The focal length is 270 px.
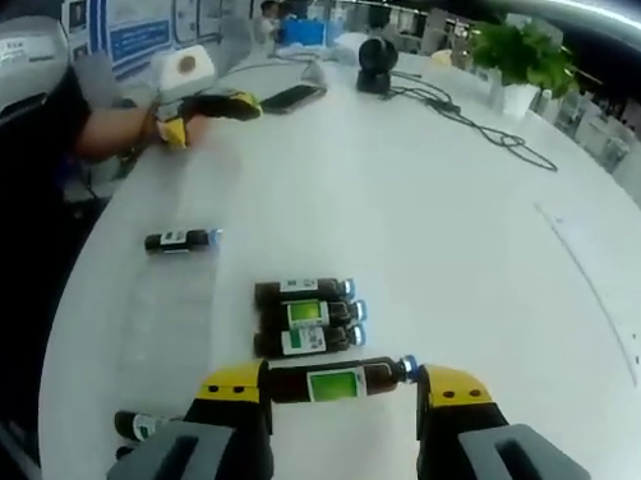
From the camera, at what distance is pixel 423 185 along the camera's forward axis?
0.304 m

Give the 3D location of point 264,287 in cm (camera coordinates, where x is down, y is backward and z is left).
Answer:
(3.3, -18.2, 3.8)

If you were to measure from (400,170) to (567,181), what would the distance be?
1.313 ft

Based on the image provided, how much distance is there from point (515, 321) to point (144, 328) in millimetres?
297

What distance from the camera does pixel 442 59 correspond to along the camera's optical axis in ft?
3.846

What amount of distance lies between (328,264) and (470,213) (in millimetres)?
179

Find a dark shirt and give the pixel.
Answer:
(19, 139)

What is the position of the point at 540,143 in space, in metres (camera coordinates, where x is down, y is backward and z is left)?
(-0.251, -0.490, -0.555)

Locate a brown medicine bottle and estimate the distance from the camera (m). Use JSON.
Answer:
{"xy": [332, 379], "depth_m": 0.106}

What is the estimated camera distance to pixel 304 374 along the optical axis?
0.107m

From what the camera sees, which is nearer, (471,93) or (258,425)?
(258,425)

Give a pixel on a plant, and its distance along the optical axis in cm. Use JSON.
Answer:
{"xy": [524, 50], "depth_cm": 42.0}

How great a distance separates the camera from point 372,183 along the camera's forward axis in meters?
0.300

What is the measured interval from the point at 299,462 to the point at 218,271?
0.152 meters

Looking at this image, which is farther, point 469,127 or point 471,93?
point 471,93

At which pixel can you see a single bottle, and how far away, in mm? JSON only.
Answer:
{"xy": [181, 240], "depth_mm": 200}

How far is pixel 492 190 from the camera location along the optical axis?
1.021 feet

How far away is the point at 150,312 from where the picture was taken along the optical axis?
0.177 metres

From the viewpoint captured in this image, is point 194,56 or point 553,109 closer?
point 194,56

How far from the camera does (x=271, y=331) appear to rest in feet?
0.531

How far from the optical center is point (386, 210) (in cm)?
26.9
